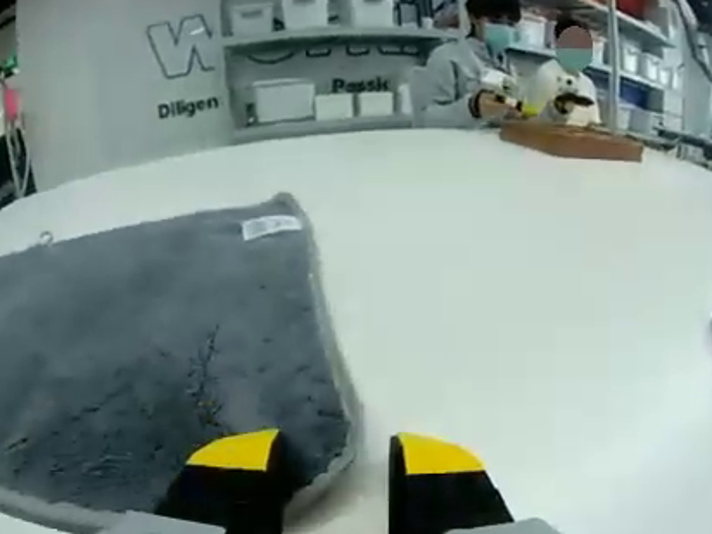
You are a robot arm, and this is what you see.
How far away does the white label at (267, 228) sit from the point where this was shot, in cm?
32

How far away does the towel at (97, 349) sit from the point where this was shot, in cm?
17

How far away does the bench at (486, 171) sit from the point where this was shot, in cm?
53

